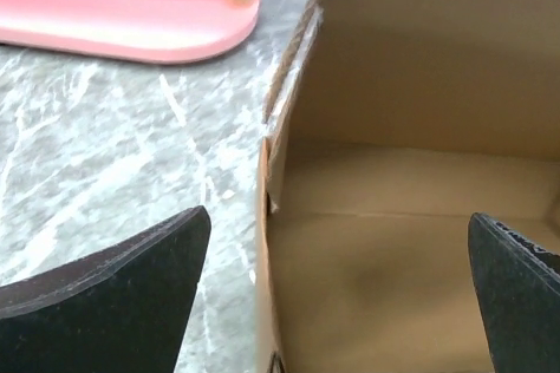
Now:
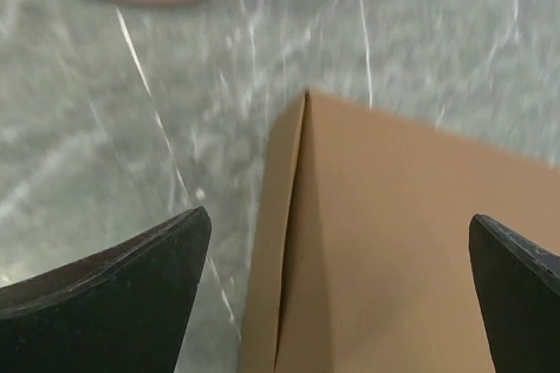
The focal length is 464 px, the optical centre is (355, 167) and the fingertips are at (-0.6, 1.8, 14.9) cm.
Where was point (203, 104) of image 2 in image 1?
[229, 129]
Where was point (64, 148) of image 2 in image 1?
[116, 167]
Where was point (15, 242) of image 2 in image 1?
[74, 234]
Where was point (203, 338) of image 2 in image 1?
[235, 312]
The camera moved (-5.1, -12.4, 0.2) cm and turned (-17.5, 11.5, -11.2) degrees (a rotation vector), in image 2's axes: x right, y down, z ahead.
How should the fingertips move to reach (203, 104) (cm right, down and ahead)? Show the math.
Same point in image 1: (229, 129)
Lens distortion: small
With the camera's turn undone = (229, 129) rotated by (17.5, -11.5, 11.2) degrees = (132, -71)
Disparity in y = -71 - 104 = -175 px
Pixels from centre = -71 - 167 = -238 px
Depth = (focal length × move down - pixels from centre × move ahead) / disparity = (464 × (-12.4) - (-238) × 0.2) / (-175) = (-5753.6 - (-47.6)) / (-175) = -5706 / (-175) = 32.6 cm
Right of the camera = (x - centre x) × depth / focal length = (203 - 355) × 32.6 / 464 = -10.7 cm
Down from the camera = (y - centre y) × depth / focal length = (104 - 167) × 32.6 / 464 = -4.4 cm
Offset = (right, down, depth) - fingertips = (-10.7, -4.4, 32.6) - (-0.6, 1.8, 14.9) = (-10.1, -6.2, 17.7) cm
If I closed now, would that point be between the fingertips? no
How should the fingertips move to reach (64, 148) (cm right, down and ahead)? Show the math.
Same point in image 1: (116, 167)
Lens distortion: small
With the camera's turn undone = (116, 167) rotated by (17.5, -11.5, 11.2) degrees = (-20, -59)
Disparity in y = -59 - 148 = -207 px
Pixels from centre = -59 - 167 = -226 px
Depth = (focal length × move down - pixels from centre × move ahead) / disparity = (464 × (-12.4) - (-226) × 0.2) / (-207) = (-5753.6 - (-45.2)) / (-207) = -5708.4 / (-207) = 27.6 cm
Right of the camera ≈ -17.6 cm
Down from the camera ≈ -1.1 cm
Offset = (right, down, depth) - fingertips = (-17.6, -1.1, 27.6) - (-0.6, 1.8, 14.9) = (-17.0, -2.9, 12.7) cm
If I closed now, would that point be between the fingertips? no
